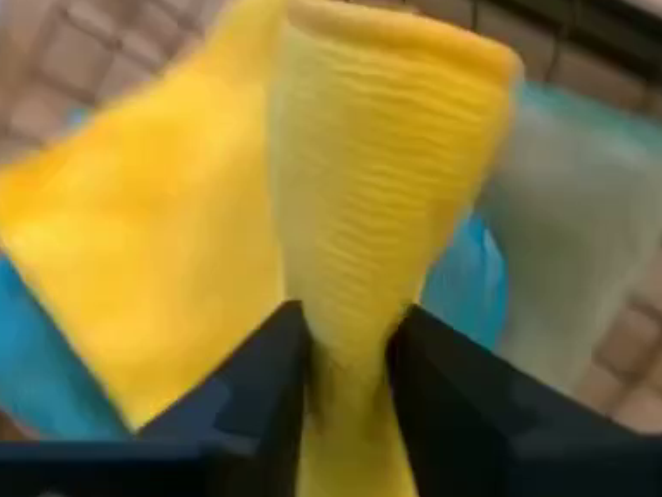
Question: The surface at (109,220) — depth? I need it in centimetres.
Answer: 18.2 cm.

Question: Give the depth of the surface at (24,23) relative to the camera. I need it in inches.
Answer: 13.0 in.

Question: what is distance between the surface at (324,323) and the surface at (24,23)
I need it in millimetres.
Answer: 338 mm.

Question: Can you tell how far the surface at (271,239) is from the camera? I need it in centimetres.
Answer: 17.7 cm.

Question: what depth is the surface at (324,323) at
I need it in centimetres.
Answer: 9.4 cm.

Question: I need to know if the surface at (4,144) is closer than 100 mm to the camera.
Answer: No.

